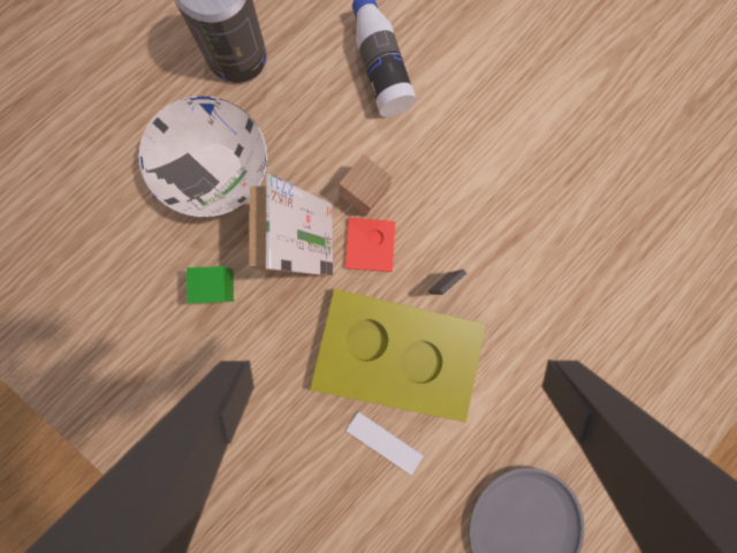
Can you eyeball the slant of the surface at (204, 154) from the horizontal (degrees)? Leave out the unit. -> 1
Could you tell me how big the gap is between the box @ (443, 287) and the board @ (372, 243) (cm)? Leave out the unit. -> 5.2
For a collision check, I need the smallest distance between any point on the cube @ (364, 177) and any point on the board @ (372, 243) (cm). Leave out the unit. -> 0.5
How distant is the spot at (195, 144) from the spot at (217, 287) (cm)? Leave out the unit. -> 18.0
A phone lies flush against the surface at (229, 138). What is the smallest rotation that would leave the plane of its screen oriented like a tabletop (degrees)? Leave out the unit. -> 43
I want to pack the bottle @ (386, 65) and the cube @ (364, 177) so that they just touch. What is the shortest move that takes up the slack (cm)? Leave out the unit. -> 6.7
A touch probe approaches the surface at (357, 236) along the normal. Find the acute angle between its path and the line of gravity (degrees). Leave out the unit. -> 0
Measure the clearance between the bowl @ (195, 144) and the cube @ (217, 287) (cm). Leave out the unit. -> 5.5
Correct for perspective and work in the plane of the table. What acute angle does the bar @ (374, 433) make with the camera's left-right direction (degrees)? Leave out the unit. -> 35
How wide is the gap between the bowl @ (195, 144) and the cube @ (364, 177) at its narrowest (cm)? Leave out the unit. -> 8.4
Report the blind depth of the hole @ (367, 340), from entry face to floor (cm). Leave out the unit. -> 1.4
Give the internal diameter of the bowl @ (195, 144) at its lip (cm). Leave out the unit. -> 13.5
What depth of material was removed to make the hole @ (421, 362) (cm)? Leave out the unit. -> 0.9
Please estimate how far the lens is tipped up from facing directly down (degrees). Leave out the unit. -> 7
